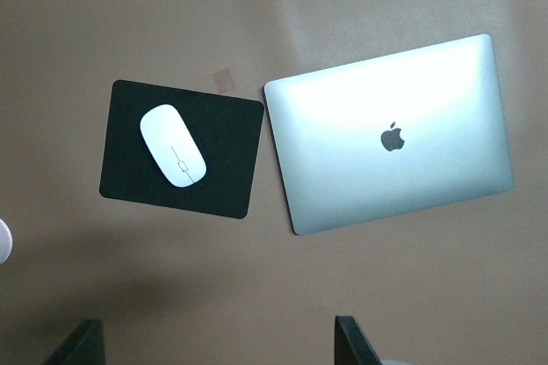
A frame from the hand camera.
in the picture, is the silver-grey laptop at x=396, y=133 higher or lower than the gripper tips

higher

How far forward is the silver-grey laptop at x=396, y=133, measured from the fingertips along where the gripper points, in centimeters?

36.2

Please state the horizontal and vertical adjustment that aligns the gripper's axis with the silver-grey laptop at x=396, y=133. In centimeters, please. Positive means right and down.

[20.9, -9.0]

